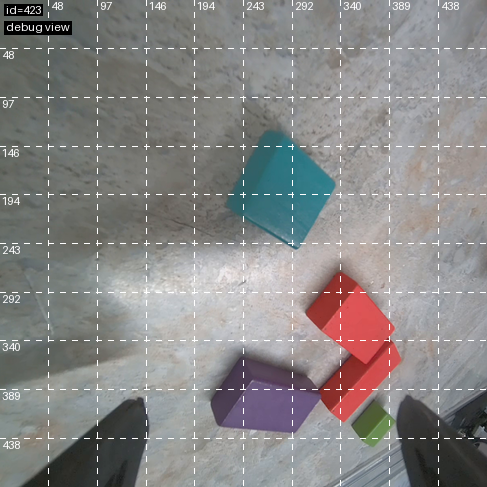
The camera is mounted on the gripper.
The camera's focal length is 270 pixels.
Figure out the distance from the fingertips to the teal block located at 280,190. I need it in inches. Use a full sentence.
Measured at the fingertips, my distance to the teal block located at 280,190 is 2.8 inches.
